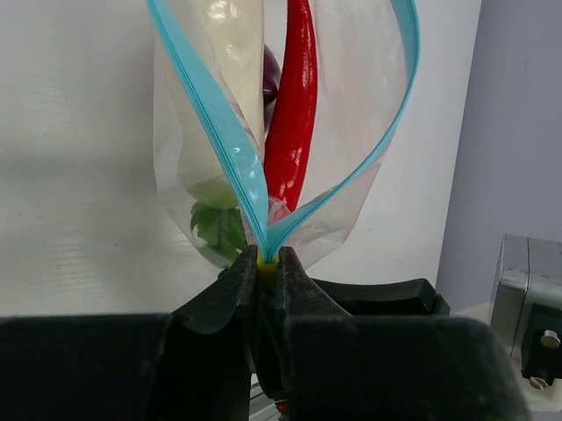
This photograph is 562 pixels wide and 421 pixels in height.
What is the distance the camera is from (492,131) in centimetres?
62.7

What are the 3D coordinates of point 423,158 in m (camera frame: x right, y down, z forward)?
(0.222, -0.091, 0.542)

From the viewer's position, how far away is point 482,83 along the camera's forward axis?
63.5 cm

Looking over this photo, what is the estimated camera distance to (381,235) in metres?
0.49

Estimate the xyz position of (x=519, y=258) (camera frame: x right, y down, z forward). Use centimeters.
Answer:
(10.1, 1.8, 14.6)

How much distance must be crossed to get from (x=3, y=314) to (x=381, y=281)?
0.44 m

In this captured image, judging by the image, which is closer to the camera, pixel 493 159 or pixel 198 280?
pixel 198 280

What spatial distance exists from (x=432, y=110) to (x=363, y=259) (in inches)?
10.44

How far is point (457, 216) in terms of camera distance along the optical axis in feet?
2.21

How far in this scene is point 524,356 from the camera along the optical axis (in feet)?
0.43

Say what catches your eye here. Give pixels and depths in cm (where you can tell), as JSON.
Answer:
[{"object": "red chili", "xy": [294, 114], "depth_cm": 20.8}, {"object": "zipper", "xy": [211, 123], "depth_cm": 12.9}, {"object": "purple onion", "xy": [271, 74]}]

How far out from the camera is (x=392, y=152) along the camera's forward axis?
18.75 inches

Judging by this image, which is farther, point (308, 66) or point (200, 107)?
point (308, 66)

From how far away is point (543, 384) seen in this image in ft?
0.43

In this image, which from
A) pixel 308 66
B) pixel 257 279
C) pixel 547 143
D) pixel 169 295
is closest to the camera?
pixel 257 279

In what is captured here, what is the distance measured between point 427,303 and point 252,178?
11.0 centimetres

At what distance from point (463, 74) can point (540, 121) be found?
0.498 feet

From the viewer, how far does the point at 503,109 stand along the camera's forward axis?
0.61m
